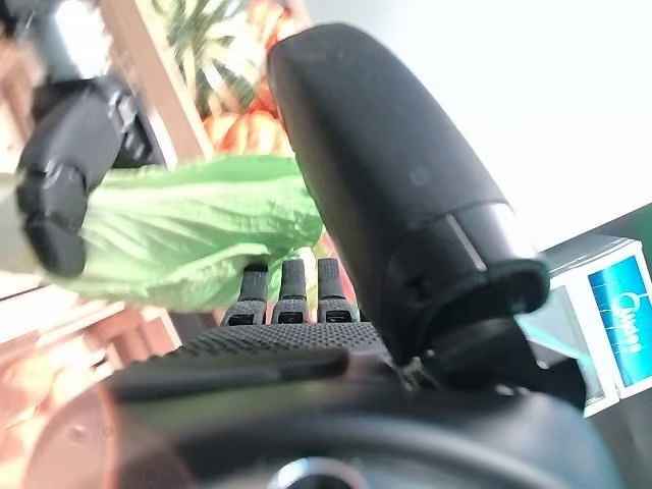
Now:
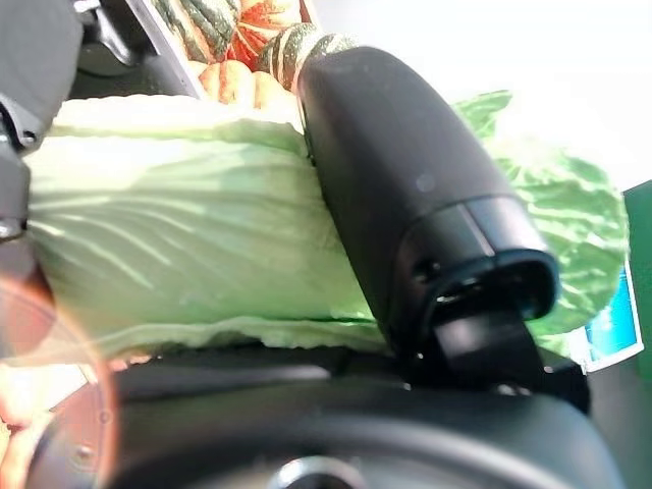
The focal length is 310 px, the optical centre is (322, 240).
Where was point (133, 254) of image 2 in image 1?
[210, 228]
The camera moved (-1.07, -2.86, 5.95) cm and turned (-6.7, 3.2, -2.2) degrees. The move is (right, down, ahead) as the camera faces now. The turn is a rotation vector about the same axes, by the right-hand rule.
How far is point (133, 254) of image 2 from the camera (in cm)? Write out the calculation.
Same point in image 1: (210, 228)
Lens distortion: small
Without the rotation = (210, 228) rotated by (6.7, -3.2, 2.2) degrees = (190, 186)
Shift in y = 186 - 254 = -68 px
Pixels from centre = 186 - 240 = -54 px
Depth = (focal length · move down - pixels from centre · move ahead) / shift = (310 · (-2.86) - (-54) · 5.95) / (-68) = (-886.6 - (-321.3)) / (-68) = -565.3 / (-68) = 8.3 cm
